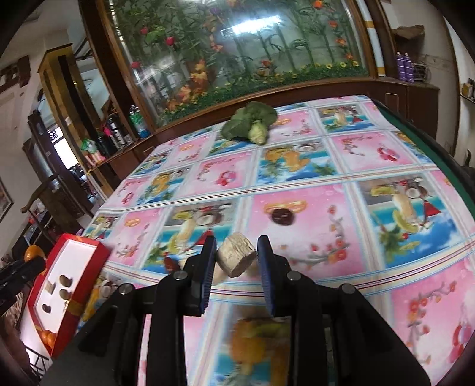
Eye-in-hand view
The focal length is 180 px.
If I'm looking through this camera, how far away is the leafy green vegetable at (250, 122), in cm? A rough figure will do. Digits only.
37

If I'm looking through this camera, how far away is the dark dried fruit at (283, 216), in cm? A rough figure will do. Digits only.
20

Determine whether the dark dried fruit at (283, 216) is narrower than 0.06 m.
Yes

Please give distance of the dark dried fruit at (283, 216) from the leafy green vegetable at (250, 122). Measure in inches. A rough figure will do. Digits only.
10

